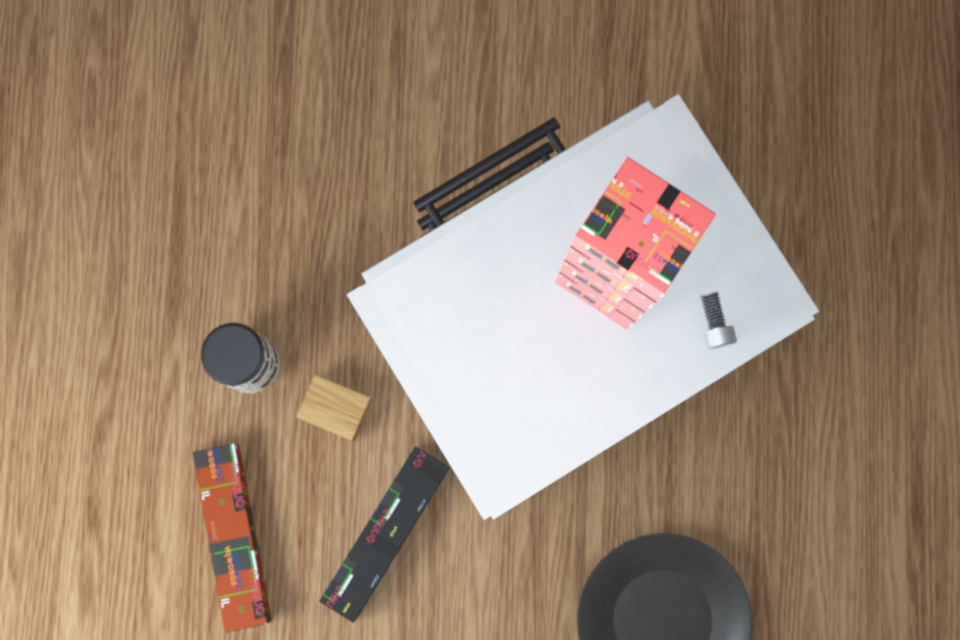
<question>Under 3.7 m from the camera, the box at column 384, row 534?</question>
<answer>Yes</answer>
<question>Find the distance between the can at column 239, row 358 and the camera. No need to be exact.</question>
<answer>1.4 m</answer>
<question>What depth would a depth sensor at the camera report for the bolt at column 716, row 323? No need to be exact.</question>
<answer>1.1 m</answer>
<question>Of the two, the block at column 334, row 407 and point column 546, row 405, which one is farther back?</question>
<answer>The block at column 334, row 407</answer>
